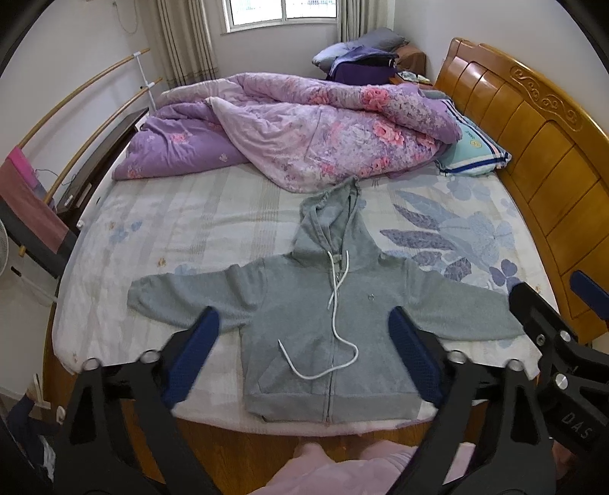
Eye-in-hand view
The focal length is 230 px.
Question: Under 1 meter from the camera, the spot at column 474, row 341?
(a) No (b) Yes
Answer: b

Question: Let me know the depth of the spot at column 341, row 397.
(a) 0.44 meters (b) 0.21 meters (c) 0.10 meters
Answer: a

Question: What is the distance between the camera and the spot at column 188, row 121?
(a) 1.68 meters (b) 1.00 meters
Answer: b

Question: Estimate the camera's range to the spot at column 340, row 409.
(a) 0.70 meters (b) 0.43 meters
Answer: b

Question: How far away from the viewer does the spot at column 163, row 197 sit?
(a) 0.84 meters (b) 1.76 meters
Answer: a

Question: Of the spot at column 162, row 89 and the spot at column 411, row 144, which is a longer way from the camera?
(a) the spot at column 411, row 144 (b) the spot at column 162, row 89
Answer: b

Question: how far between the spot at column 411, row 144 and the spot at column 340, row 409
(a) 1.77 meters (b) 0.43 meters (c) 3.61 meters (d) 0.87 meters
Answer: d

